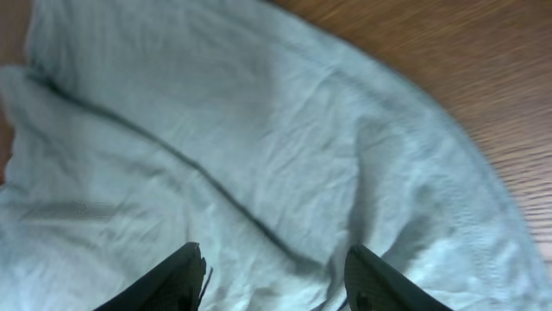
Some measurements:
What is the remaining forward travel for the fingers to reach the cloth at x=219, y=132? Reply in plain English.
The forward offset of the cloth from the gripper's fingertips along the tool axis is 11.2 centimeters.
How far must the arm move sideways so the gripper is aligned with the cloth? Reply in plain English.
I need to move sideways to line up with the cloth, and the move is 3.8 centimeters left.
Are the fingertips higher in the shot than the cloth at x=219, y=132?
No.
